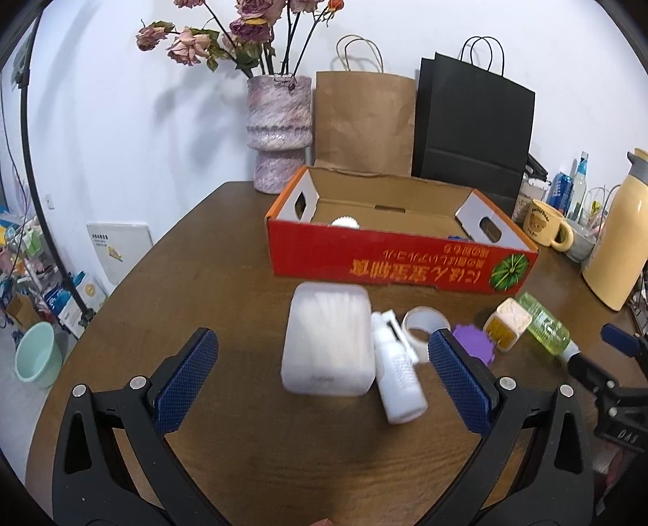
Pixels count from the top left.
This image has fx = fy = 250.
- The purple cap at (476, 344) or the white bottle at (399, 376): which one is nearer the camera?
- The white bottle.
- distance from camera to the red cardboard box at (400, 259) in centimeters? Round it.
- Approx. 24 centimeters.
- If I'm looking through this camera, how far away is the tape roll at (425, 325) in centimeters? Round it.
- Approx. 21 centimeters.
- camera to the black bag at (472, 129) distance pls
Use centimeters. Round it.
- Approx. 37 centimeters.
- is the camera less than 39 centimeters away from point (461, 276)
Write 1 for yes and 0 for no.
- 1
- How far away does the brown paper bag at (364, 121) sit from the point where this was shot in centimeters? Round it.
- Approx. 43 centimeters.
